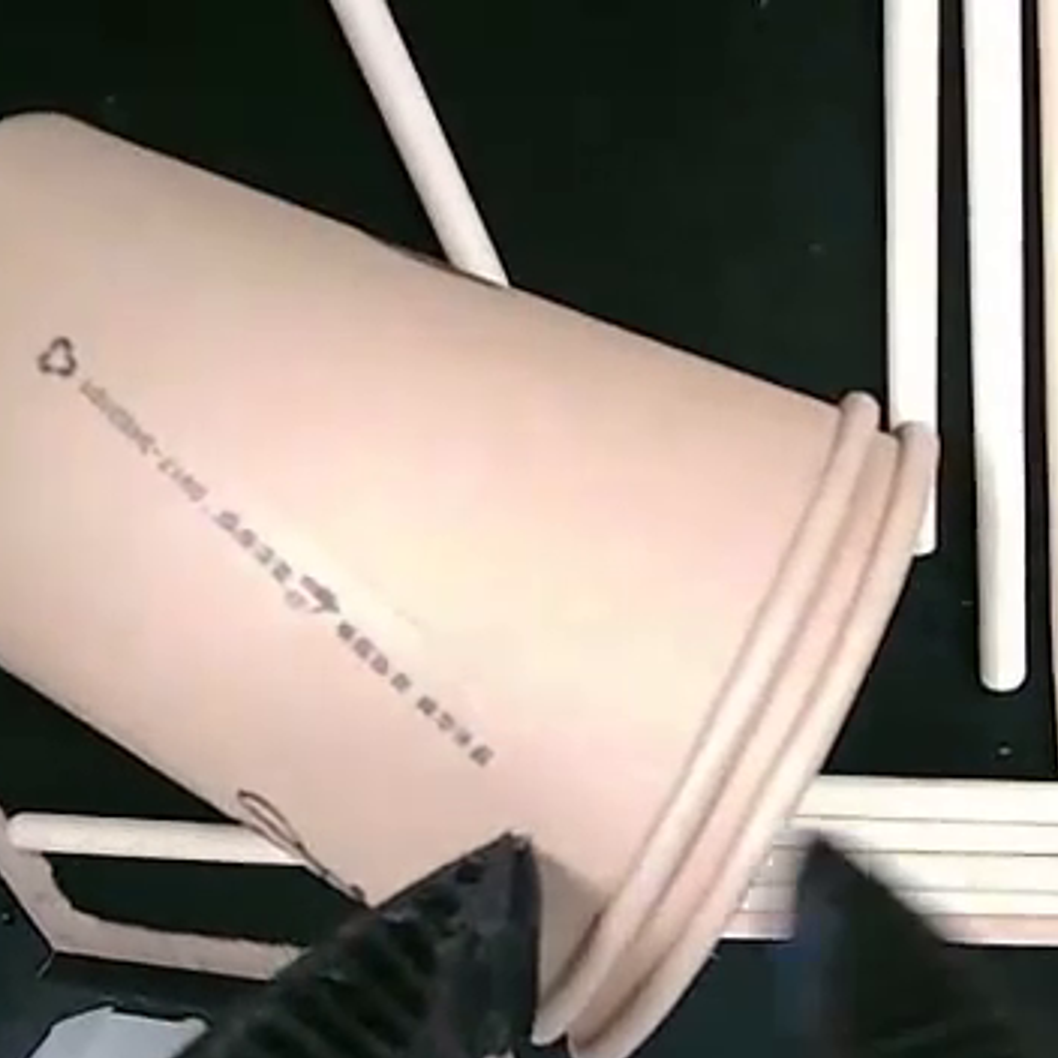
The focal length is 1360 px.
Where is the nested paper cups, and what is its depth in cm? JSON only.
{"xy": [332, 542], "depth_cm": 13.2}
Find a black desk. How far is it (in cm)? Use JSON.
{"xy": [659, 124], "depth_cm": 15.2}
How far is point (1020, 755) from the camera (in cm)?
18.6
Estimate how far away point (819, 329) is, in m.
0.16
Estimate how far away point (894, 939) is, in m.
0.11
